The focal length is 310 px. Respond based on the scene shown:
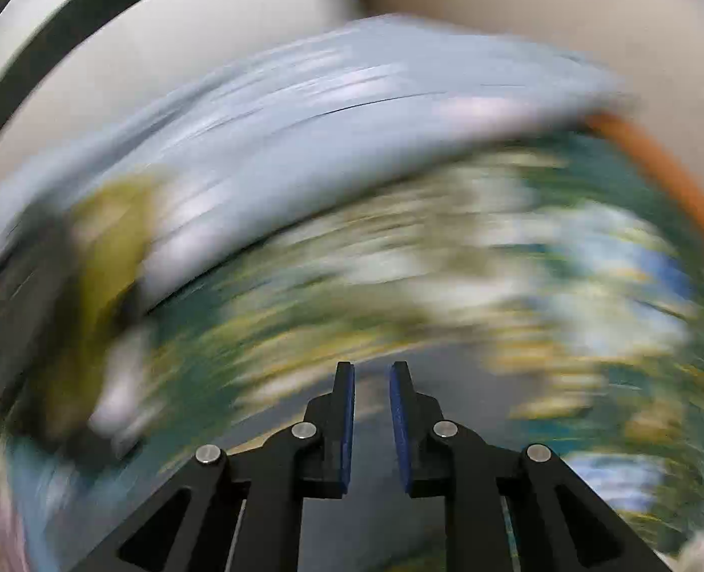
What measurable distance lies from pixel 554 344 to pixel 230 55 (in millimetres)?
1400

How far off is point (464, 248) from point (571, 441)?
0.658 feet

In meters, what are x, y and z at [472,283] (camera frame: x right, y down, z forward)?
(0.107, -0.002, 0.261)

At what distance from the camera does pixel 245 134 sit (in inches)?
16.00

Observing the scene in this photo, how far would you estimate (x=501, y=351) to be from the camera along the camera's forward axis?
22.3 cm

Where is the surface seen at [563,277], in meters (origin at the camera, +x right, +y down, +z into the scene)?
(0.193, -0.008, 0.237)

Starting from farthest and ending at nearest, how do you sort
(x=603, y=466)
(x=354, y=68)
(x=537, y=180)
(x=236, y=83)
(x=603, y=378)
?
1. (x=236, y=83)
2. (x=354, y=68)
3. (x=537, y=180)
4. (x=603, y=378)
5. (x=603, y=466)

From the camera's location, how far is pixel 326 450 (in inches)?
2.95

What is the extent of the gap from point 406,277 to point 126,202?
38.1 centimetres

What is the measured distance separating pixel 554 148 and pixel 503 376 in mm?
318

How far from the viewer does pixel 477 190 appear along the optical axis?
0.313 metres

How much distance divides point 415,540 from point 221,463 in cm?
18.7

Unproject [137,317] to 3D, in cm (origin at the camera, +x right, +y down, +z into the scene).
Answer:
(-25.2, 3.6, 29.8)

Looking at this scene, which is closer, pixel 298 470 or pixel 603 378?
pixel 298 470

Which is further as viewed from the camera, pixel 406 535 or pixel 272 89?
pixel 272 89

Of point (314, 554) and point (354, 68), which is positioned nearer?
point (314, 554)

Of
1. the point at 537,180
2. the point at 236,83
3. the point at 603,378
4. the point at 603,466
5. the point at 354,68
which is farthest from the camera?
the point at 236,83

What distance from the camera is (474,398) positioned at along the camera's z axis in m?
0.211

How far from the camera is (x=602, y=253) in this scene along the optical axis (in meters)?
0.234

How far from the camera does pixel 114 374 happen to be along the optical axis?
246 millimetres

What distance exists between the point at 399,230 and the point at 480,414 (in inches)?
7.61

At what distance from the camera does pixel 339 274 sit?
0.988 ft

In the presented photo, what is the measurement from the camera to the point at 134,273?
0.900ft
